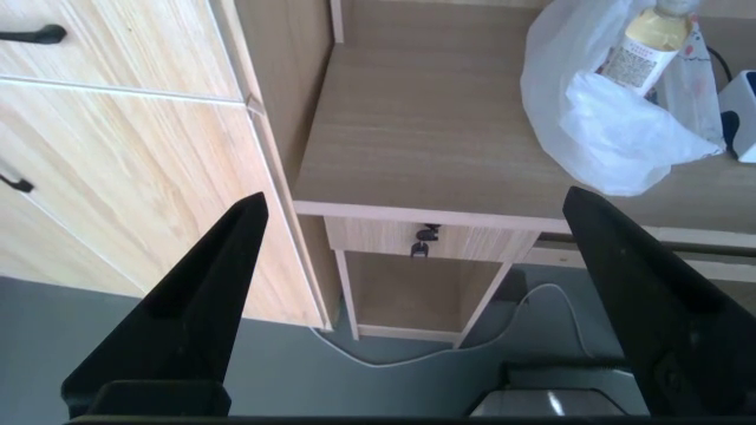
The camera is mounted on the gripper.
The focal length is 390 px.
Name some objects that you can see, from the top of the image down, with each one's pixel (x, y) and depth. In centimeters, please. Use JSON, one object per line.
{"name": "plastic bottle", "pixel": [658, 33], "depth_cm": 44.9}
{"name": "wooden cabinet", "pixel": [158, 46], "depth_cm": 37.4}
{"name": "white plastic bag", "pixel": [613, 141], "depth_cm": 42.3}
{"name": "wooden cabinet", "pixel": [138, 180], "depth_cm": 57.2}
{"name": "wooden cabinet", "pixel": [34, 246], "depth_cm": 89.2}

